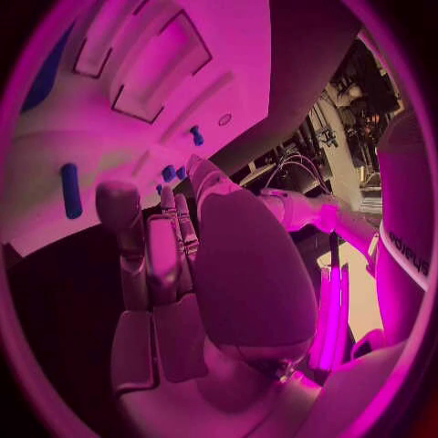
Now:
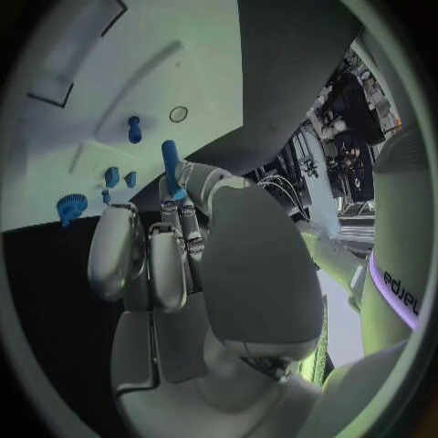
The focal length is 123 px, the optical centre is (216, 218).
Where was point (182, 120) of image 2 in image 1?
[227, 123]
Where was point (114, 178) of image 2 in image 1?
[172, 174]
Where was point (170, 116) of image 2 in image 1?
[219, 122]
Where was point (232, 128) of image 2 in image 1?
[259, 120]
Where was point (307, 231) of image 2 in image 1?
[328, 204]
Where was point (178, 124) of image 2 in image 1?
[224, 126]
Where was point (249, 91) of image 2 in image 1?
[273, 93]
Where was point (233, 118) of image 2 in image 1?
[260, 113]
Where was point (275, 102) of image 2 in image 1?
[292, 95]
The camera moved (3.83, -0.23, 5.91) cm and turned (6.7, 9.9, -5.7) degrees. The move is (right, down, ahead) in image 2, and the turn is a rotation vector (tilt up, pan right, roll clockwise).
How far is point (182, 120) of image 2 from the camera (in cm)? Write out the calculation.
Same point in image 1: (227, 123)
Lens distortion: too large to triangulate
Estimated depth ≈ 13.7 cm
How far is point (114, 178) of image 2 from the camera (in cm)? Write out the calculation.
Same point in image 1: (172, 174)
Lens distortion: too large to triangulate
Estimated depth ≈ 13.4 cm
